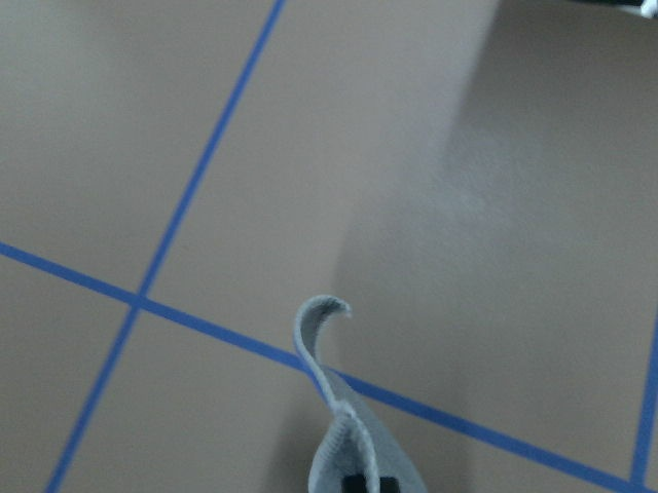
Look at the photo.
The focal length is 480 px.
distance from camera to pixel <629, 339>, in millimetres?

356 millimetres.

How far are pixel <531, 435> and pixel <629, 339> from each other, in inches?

4.1 inches.

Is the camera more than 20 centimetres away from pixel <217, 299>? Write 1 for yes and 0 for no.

1

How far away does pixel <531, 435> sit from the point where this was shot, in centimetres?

34.4 centimetres.

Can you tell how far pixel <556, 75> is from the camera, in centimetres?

43.1 centimetres.

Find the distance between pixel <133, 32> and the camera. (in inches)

19.8 inches.

